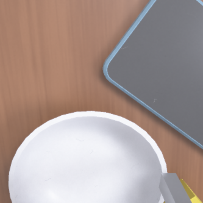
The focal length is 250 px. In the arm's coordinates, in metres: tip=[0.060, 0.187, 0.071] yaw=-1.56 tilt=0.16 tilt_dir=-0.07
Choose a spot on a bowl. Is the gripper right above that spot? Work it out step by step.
Bowl: pixel (87, 168)
Where the gripper would land: (74, 161)
Offset right in the image ≈ 0.010 m
Offset up in the image ≈ -0.006 m
Image right, in the arm's axes = (cos(yaw), sin(yaw)) = (cos(-1.56), sin(-1.56)) = (0.011, -1.000)
Image up, in the arm's axes = (-sin(yaw), cos(yaw)) = (1.000, 0.011)
Move = offset right × image right + offset up × image up = 0.010 × (0.011, -1.000) + (-0.006) × (1.000, 0.011) = (-0.006, -0.010) m
New position = tip + move = (0.060, 0.187) + (-0.006, -0.010) = (0.054, 0.177) m
Length of the move = √((-0.006)² + (-0.010)²) = 0.012 m
Lined up (within 0.02 m)? 0.012 < 0.02, so yes
